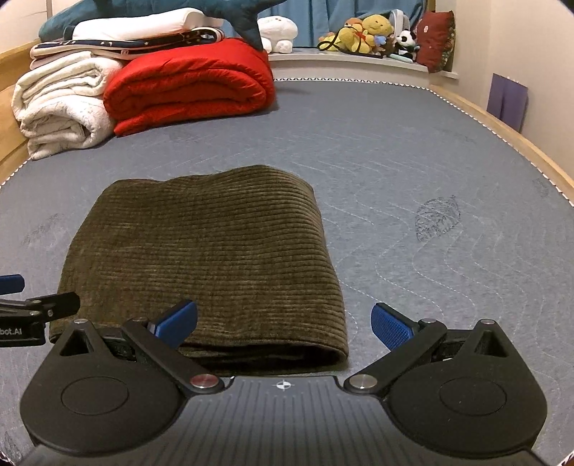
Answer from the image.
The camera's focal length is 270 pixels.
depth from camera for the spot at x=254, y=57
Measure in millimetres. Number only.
696

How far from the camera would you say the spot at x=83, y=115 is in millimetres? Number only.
637

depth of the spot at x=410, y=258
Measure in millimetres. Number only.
312

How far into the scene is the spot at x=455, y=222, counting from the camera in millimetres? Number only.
356

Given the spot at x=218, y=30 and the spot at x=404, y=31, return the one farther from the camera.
spot at x=404, y=31

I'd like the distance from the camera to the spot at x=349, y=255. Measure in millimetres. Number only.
322

